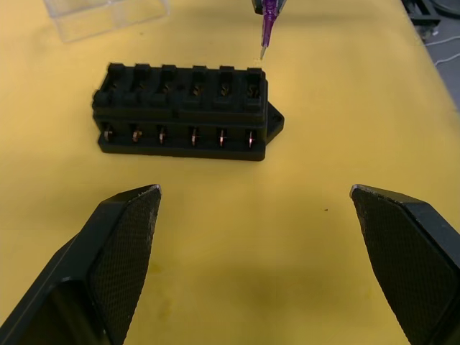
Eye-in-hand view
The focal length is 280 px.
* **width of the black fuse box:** 0.048 m
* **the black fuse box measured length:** 0.102 m
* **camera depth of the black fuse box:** 0.140 m
